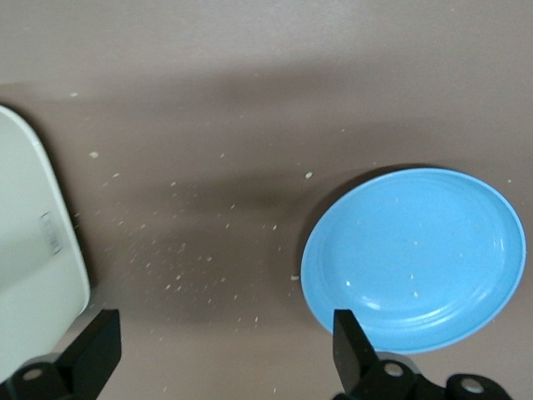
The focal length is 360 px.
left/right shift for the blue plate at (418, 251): right by 170 mm
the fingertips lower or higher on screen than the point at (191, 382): higher
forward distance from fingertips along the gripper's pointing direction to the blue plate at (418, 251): 177 mm
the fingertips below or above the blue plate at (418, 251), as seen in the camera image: below
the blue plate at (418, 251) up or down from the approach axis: down
